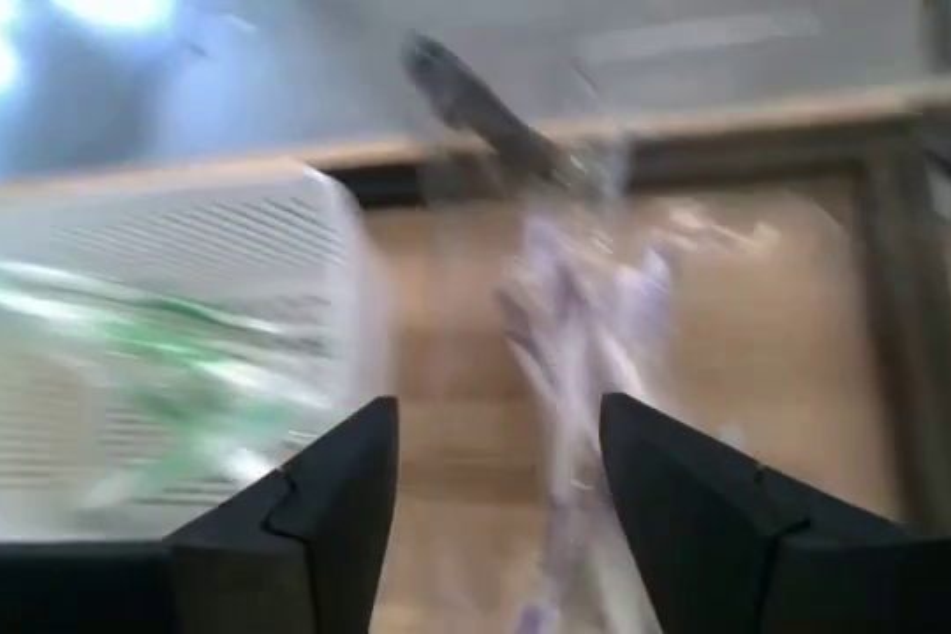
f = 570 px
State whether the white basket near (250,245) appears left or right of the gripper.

left

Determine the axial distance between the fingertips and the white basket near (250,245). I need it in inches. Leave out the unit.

6.4

